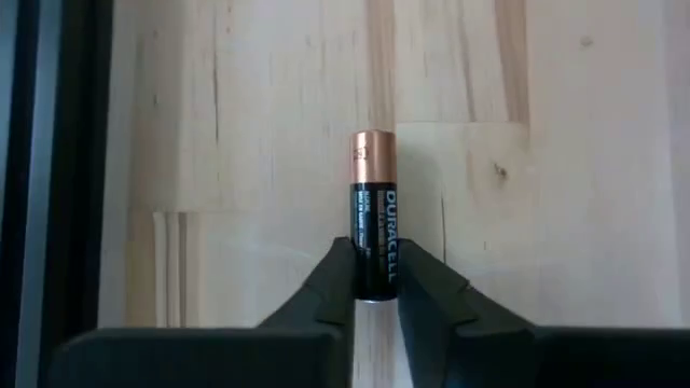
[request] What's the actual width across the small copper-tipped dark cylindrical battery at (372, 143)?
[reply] 1.1 centimetres
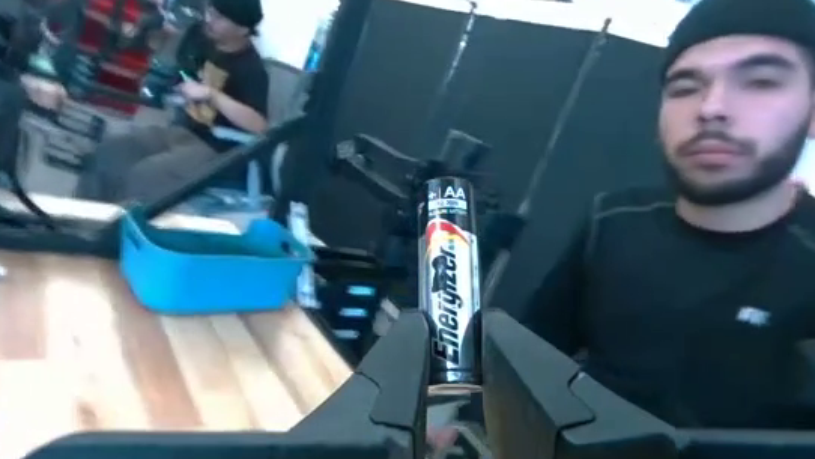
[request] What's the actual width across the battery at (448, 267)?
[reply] 1.3 centimetres
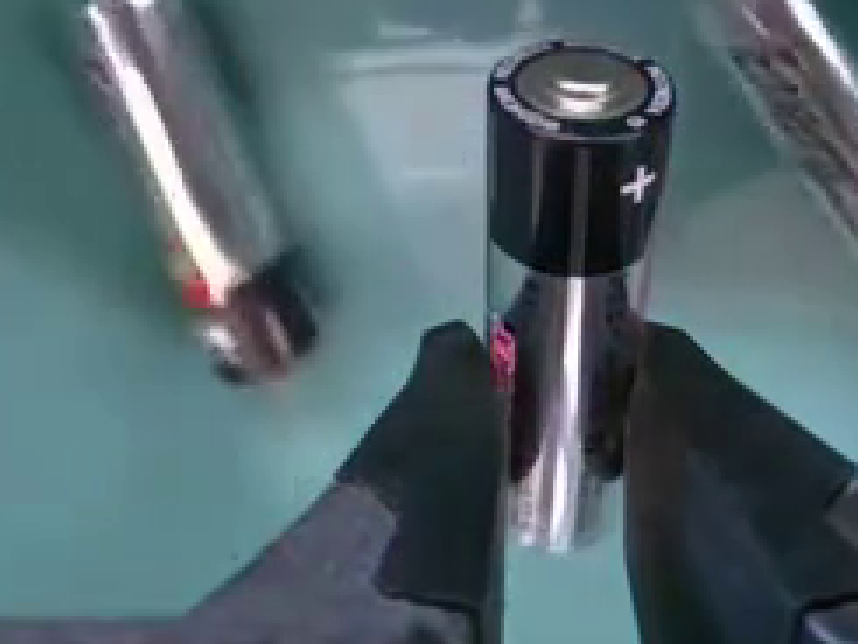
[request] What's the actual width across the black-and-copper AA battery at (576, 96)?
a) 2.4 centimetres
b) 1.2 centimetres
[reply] b
